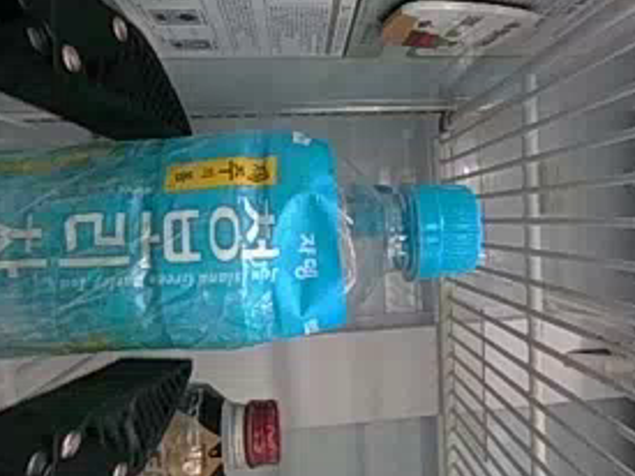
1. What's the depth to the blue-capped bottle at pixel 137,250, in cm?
Close to 13.0 centimetres.
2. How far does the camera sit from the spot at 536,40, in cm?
Roughly 24.9 centimetres.
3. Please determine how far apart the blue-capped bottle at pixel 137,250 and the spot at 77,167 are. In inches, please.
That's roughly 1.2 inches.
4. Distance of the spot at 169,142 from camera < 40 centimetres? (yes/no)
yes
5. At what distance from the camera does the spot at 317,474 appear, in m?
0.464 metres from the camera.
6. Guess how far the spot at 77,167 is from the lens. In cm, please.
13.8 centimetres, roughly.
